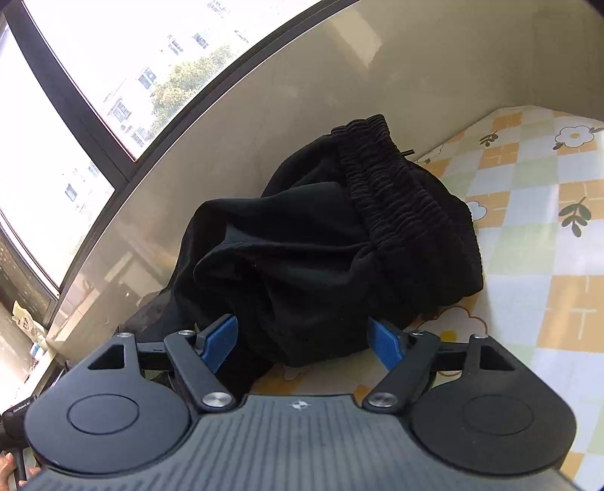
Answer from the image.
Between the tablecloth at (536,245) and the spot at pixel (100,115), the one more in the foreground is the tablecloth at (536,245).
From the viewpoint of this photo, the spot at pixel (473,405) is 47 millimetres away.
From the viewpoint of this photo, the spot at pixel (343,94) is 398 millimetres away.
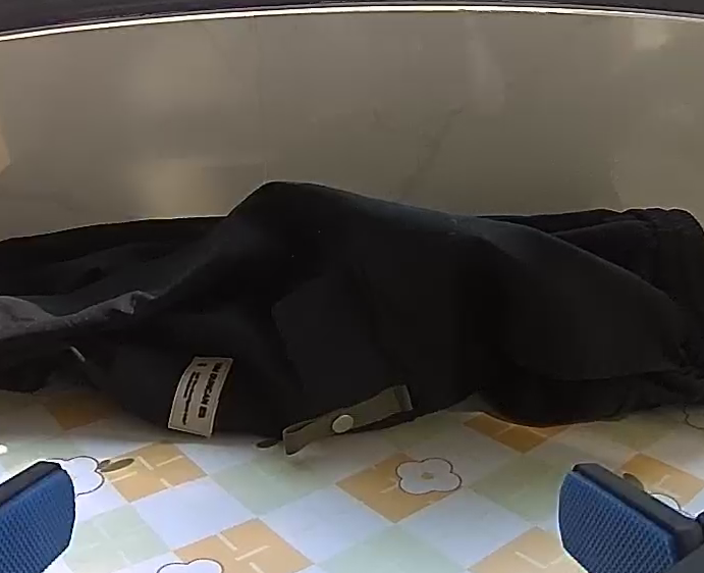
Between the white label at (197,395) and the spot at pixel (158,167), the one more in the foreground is the white label at (197,395).
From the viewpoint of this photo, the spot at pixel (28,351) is 530 millimetres away.
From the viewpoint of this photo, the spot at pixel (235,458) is 483 millimetres away.
